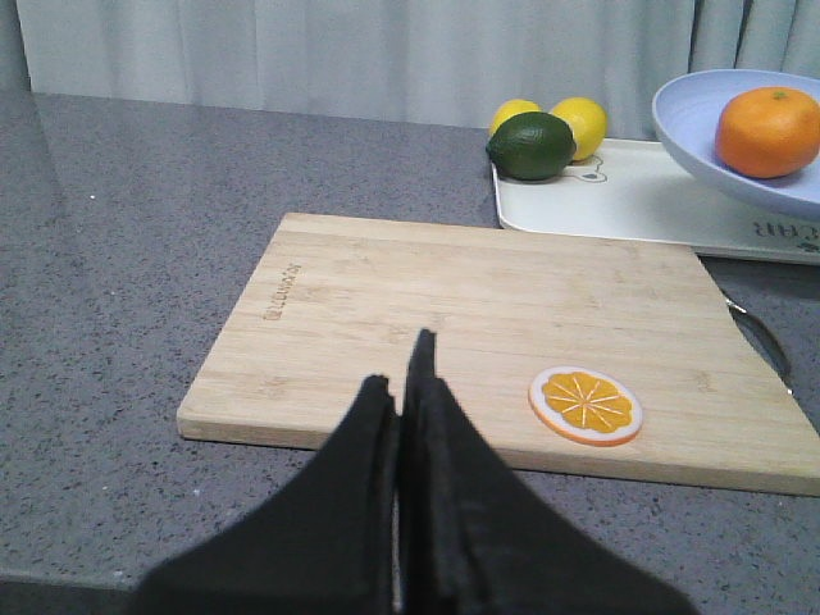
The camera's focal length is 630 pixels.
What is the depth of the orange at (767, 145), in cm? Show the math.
True size: about 7.1 cm
Endpoints: (767, 87), (767, 177)
Size in the image = 177 - 87 = 90 px
Distance from the camera = focal length * true size / size in the image = 630 * 7.1 / 90 = 49.7 cm
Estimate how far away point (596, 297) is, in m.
0.432
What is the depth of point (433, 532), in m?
0.078
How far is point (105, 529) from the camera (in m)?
0.273
